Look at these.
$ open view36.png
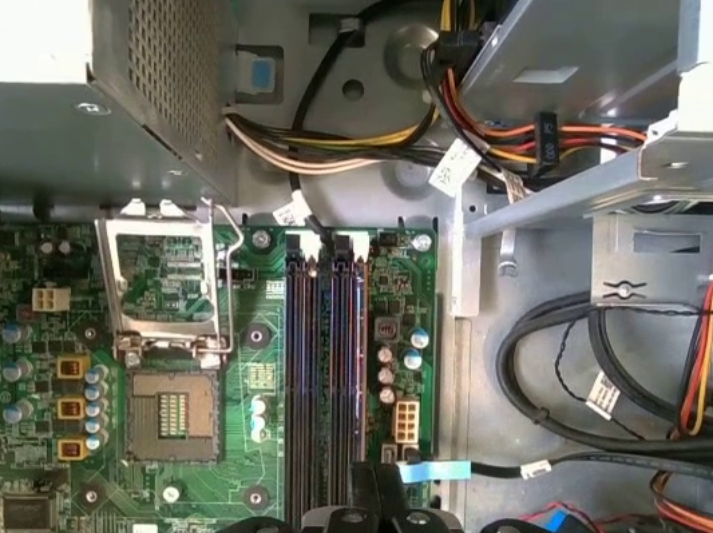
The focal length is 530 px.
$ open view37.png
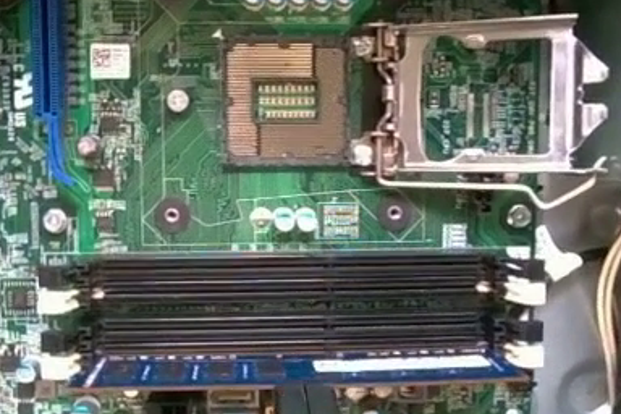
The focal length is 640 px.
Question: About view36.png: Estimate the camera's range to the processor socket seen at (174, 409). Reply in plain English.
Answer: 23.8 centimeters or so.

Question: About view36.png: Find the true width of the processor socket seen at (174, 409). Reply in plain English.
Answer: That'd be about 4.0 centimeters.

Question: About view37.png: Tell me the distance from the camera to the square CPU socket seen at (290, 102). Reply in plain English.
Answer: I'd say 21.1 centimeters.

